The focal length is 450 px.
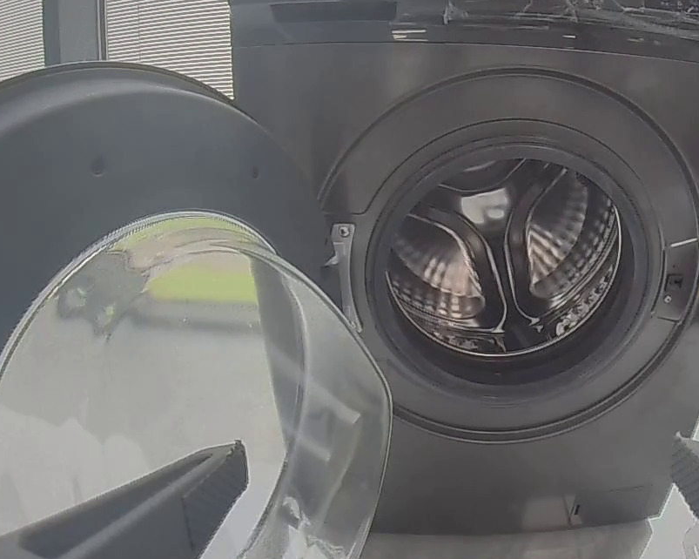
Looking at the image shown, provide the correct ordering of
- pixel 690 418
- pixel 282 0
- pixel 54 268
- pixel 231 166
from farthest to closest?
pixel 690 418 > pixel 282 0 > pixel 231 166 > pixel 54 268

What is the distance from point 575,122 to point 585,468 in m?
0.482

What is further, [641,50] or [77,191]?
[641,50]

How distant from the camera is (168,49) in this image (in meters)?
1.067

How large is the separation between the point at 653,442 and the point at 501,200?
42.3 centimetres

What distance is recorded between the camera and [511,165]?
45.1 centimetres

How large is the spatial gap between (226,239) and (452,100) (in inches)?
9.81

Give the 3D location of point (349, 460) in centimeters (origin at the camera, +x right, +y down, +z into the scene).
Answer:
(-0.3, 15.3, 37.9)

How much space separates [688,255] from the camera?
1.381 feet

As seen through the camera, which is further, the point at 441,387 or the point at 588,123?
the point at 441,387

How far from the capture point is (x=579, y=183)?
1.430 ft

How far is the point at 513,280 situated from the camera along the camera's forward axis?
0.502 m

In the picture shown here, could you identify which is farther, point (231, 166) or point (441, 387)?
point (441, 387)

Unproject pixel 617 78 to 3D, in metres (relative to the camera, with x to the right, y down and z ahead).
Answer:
(0.252, -0.191, 0.354)

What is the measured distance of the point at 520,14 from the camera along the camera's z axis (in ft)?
1.131

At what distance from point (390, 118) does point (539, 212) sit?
0.642 feet

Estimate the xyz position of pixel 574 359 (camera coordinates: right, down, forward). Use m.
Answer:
(0.274, 0.106, 0.516)

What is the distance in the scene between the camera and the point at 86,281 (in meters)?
0.220

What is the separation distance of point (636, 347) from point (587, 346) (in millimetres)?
63

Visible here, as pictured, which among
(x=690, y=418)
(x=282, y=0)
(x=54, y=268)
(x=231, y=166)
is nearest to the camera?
(x=54, y=268)

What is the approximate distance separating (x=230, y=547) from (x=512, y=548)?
496mm

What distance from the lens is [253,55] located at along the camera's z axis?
41.6cm

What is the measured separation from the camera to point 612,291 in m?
0.470
